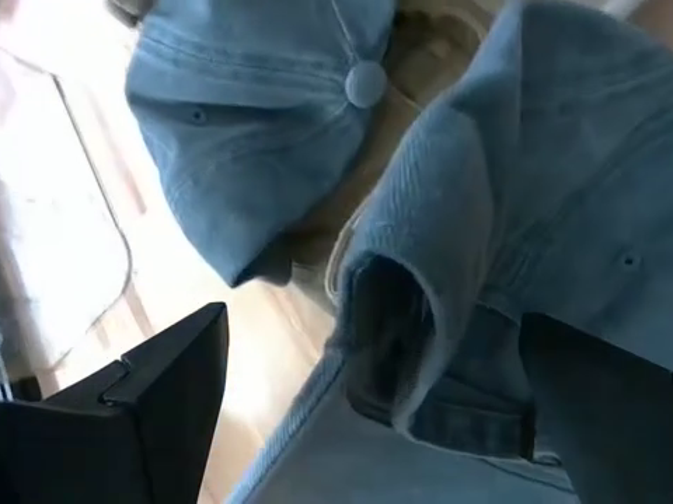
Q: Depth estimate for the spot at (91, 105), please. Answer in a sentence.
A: Measured from the camera, the spot at (91, 105) is 38.2cm away.
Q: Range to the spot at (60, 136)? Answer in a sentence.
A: The depth at the spot at (60, 136) is 40.4cm.
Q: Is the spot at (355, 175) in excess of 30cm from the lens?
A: no
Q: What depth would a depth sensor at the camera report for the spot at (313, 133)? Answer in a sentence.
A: Seen from the camera, the spot at (313, 133) lies at a depth of 20.5cm.
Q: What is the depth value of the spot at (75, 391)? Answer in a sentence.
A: The depth at the spot at (75, 391) is 6.5cm.
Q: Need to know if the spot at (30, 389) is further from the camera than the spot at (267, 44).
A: yes
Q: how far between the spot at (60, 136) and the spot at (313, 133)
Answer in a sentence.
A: Measured in 3D, the distance from the spot at (60, 136) to the spot at (313, 133) is 30.6cm.
